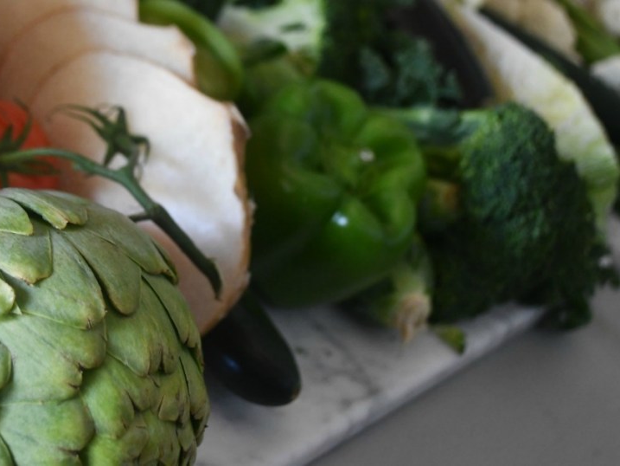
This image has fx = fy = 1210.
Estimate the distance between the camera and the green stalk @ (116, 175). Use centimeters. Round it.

42 centimeters

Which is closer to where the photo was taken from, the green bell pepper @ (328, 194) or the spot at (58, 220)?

the spot at (58, 220)

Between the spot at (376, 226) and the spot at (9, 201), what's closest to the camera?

the spot at (9, 201)

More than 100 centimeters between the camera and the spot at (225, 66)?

nope

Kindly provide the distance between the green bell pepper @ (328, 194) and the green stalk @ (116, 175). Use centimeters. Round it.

12 centimeters

